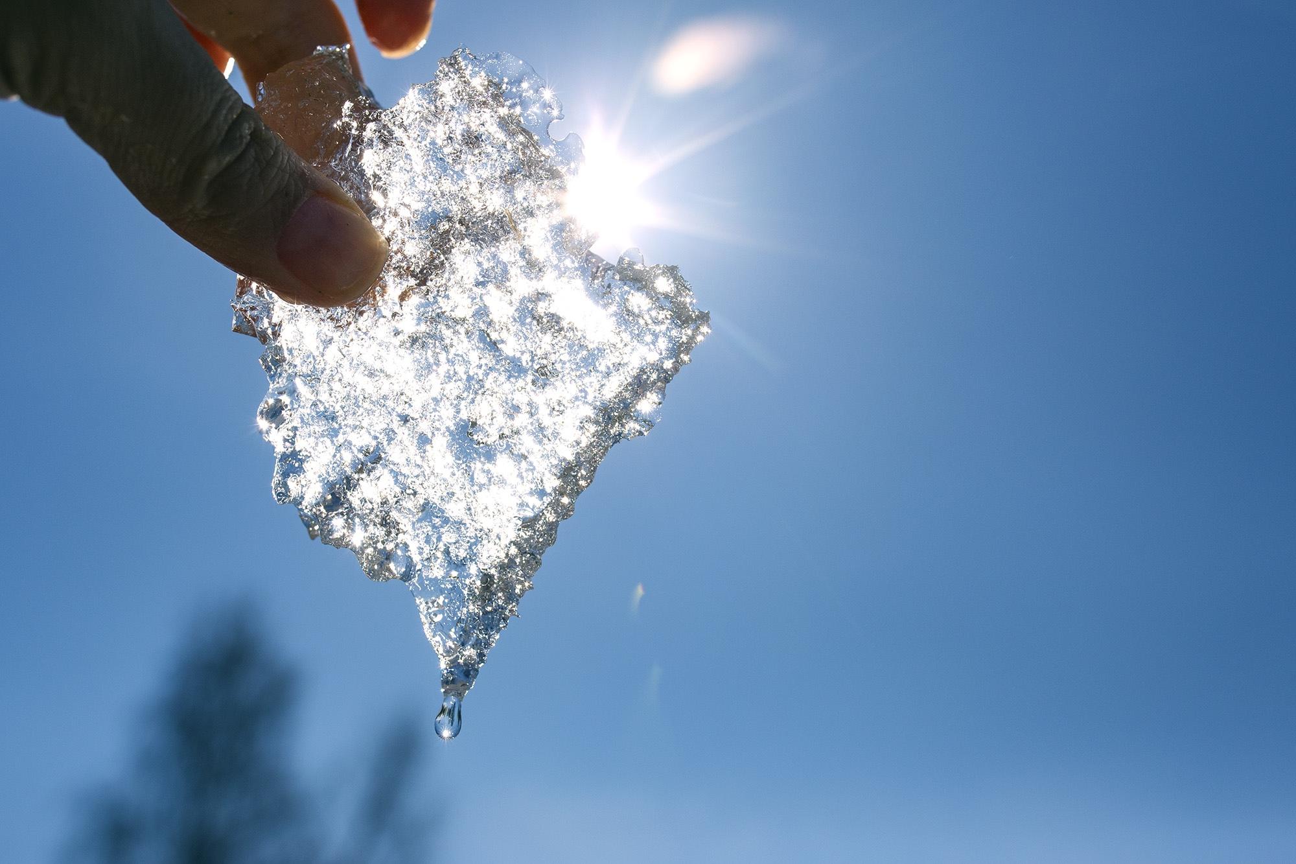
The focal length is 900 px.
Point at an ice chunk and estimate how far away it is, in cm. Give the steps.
Position in the image: (456, 347)
Edge pixels: (456, 725), (461, 51)
Apparent span = √((461 - 456)² + (725 - 51)²) = 674 px
Physical span ≈ 11.8 cm
Depth = focal length · physical span / apparent span = 900 · 11.8 / 674 = 15.8 cm
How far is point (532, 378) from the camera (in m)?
0.158
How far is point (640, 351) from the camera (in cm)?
15.7
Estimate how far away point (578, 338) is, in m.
0.158
